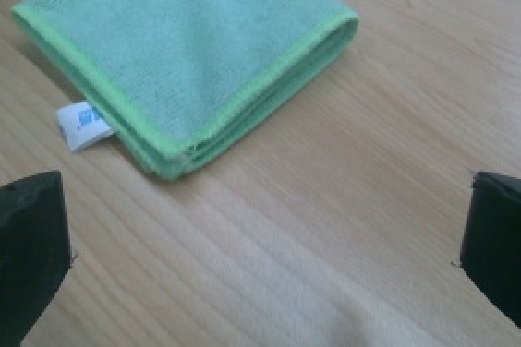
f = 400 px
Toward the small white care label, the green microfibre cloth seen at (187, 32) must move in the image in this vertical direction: down.
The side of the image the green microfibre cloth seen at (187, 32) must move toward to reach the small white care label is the left.
